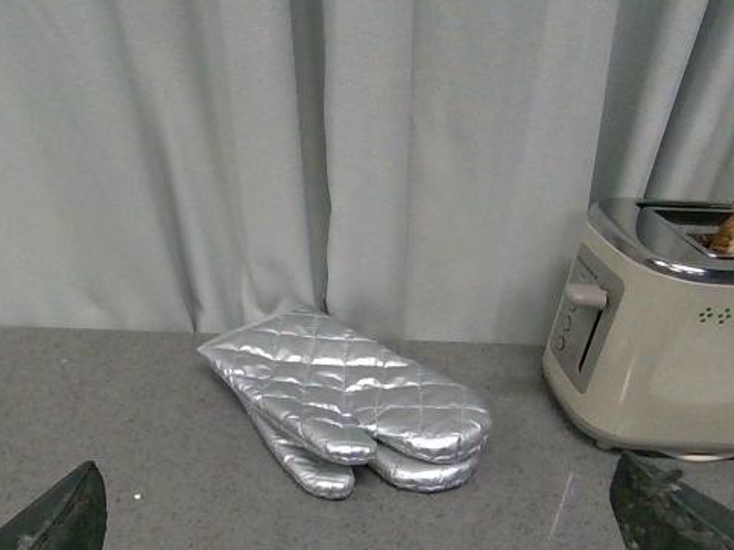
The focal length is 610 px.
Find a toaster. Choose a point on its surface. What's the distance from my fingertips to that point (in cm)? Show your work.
Where the fingertips would meet: pixel (355, 474), depth: about 10.2 cm
Toaster: pixel (661, 362), depth: about 47.2 cm
Ahead = object depth - fingertip depth = 47.2 - 10.2 = 37.0 cm
Right of the fingertips: about 27.8 cm
Down from the fingertips: about -2.0 cm
Total distance = sqrt(ahead^2 + right^2 + down^2) = sqrt(37.0^2 + 27.8^2 + (-2.0)^2) = 46.3 cm
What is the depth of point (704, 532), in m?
0.078
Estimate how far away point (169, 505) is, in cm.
47.1
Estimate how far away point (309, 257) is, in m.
0.639
